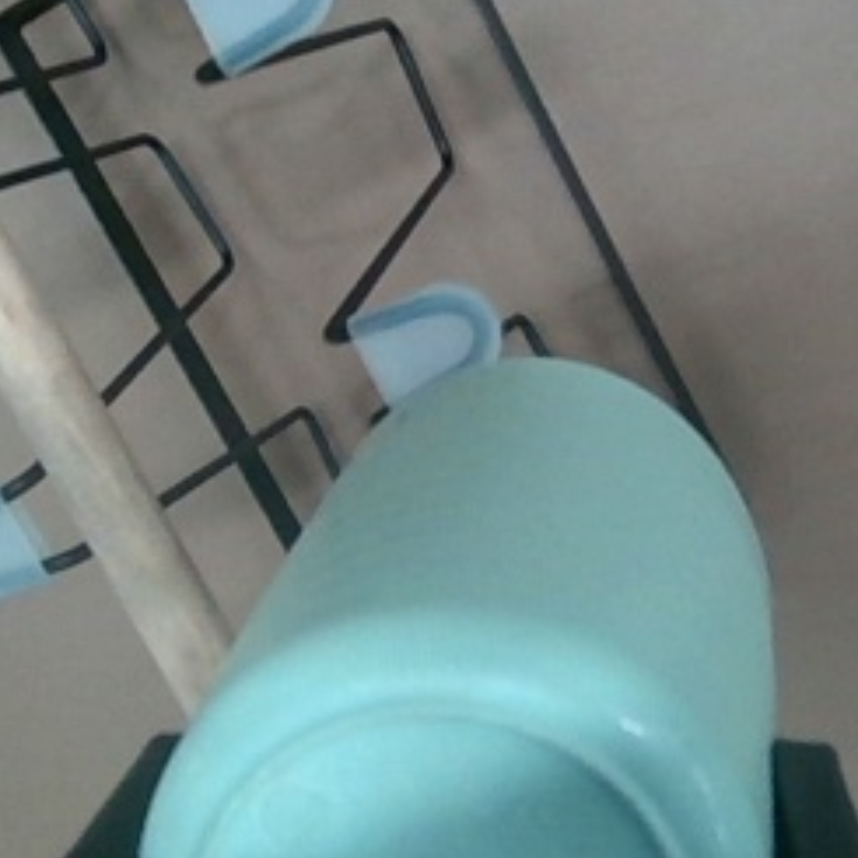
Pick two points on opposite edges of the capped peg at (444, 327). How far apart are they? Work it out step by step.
Physical size ≈ 2.5 cm
Edge pixels: (365, 365), (492, 306)
Size in pixels = √((492 - 365)² + (365 - 306)²) = 140 px
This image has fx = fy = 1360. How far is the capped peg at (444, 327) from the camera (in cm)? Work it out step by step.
Depth = focal length · physical size / size in pixels = 1360 · 2.5 / 140 = 24.3 cm
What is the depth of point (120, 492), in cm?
22.4
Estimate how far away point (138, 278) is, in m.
0.397
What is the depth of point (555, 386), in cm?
18.9
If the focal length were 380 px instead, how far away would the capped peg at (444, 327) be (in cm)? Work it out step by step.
Depth = focal length · physical size / size in pixels = 380 · 2.5 / 140 = 6.8 cm
